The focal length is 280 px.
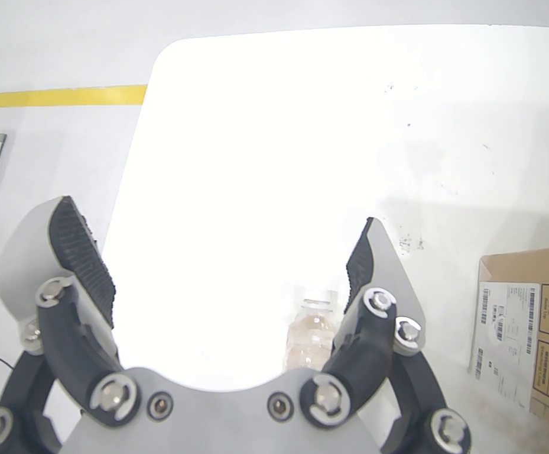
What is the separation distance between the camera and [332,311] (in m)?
0.340

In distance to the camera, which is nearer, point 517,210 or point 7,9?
point 517,210

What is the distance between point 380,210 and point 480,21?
3.601 ft

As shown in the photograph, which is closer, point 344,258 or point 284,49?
point 344,258

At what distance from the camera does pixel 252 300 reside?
1.168 feet

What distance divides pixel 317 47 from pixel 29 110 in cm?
172.1

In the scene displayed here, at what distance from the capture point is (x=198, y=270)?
14.66 inches

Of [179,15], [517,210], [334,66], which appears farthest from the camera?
[179,15]

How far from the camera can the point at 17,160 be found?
125.5 centimetres

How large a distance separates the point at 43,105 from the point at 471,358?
75.32 inches

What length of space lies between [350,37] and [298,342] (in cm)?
40.2

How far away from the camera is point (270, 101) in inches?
15.44

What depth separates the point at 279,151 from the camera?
1.245 ft

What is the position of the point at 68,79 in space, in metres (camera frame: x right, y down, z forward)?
(-1.092, -0.790, 1.276)

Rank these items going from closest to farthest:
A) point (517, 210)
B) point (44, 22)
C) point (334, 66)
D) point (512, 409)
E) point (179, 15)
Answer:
point (512, 409)
point (517, 210)
point (334, 66)
point (179, 15)
point (44, 22)

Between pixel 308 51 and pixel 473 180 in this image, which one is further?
pixel 308 51

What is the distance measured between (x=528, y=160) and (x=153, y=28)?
153.6 cm

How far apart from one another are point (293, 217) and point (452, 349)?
0.691 ft

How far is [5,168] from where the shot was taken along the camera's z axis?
126.2 cm

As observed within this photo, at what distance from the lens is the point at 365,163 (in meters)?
0.359

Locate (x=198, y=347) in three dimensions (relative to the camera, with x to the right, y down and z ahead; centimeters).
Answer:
(-9.6, 15.4, 35.7)

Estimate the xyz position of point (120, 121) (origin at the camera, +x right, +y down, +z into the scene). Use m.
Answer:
(-0.707, -0.489, 1.180)

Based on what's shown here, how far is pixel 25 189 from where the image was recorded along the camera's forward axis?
121.6cm
